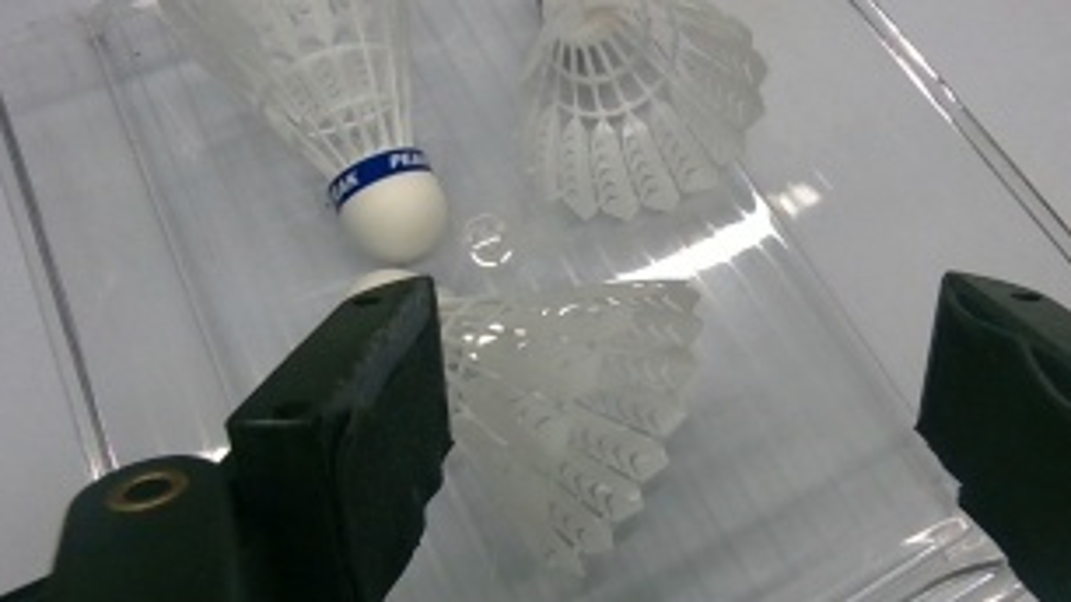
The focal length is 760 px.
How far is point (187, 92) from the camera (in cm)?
21.9
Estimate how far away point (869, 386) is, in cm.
20.2
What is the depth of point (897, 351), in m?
0.207
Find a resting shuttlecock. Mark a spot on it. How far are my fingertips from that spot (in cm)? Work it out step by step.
Where the fingertips would meet: at (703, 400), depth ~ 11.2 cm
Resting shuttlecock: at (610, 85), depth ~ 21.1 cm
Ahead = object depth - fingertip depth = 21.1 - 11.2 = 9.9 cm
Right of the fingertips ~ -1.6 cm
Down from the fingertips ~ -8.2 cm
Total distance = sqrt(ahead**2 + right**2 + down**2) = sqrt(9.9**2 + (-1.6)**2 + (-8.2)**2) = 13.0 cm
